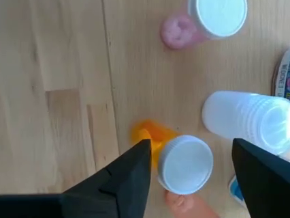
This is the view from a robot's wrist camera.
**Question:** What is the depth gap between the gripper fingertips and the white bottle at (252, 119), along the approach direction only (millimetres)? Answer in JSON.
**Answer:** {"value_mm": 13}

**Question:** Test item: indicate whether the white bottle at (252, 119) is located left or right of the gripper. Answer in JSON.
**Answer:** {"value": "right"}

